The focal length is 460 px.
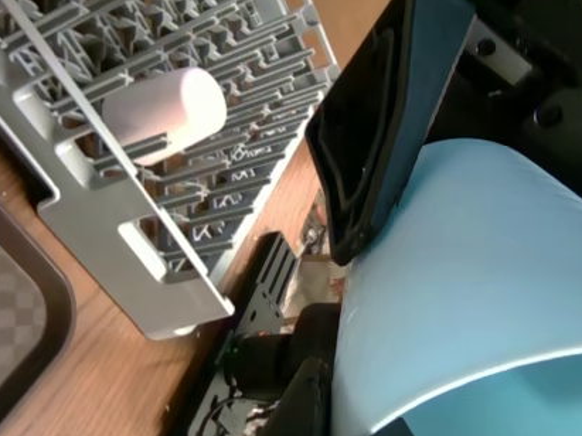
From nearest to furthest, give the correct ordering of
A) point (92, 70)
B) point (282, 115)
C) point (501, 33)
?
point (501, 33)
point (92, 70)
point (282, 115)

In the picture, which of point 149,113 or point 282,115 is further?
point 282,115

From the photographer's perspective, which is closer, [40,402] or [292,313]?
[40,402]

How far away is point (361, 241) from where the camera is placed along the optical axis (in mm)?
111

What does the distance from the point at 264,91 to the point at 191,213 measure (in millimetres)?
219

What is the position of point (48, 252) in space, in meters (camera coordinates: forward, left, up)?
(0.367, 0.185, -0.027)

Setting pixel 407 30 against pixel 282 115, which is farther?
pixel 282 115

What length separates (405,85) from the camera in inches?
4.10

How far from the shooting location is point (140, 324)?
1.382 ft

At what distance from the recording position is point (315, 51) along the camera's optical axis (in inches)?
27.43

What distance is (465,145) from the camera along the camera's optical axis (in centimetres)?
11.9

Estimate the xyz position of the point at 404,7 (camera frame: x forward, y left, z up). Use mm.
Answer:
(111, -28, 52)

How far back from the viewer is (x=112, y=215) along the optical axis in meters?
0.35

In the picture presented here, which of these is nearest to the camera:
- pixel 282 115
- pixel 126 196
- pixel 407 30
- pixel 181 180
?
pixel 407 30

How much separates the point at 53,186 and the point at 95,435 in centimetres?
19.6

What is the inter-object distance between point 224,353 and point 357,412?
17.15 inches

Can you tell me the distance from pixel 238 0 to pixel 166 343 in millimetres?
394

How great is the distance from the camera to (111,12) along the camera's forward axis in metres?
0.45

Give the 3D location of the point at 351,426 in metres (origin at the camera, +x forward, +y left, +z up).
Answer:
(0.065, -0.009, -0.030)

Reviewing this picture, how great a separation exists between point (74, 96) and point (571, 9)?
0.27m

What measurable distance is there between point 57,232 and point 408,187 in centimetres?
33.2

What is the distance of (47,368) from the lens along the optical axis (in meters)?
0.33

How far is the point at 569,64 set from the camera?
0.437 feet
